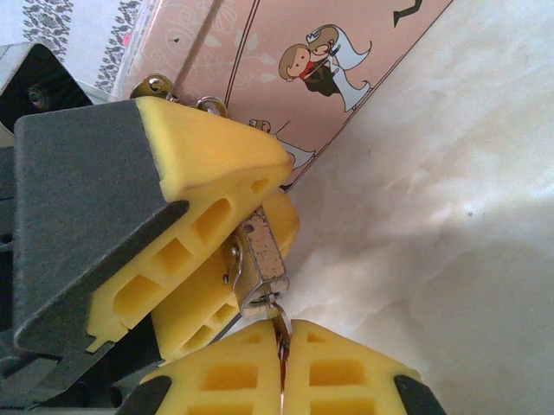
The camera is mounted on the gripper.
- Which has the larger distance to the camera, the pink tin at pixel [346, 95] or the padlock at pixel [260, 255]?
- The pink tin
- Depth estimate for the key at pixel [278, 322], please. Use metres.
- 0.088 metres
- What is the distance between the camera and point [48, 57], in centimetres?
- 13.1 centimetres
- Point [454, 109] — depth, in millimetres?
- 106 millimetres
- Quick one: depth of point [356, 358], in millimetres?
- 70 millimetres
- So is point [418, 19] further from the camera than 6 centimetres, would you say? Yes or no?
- Yes
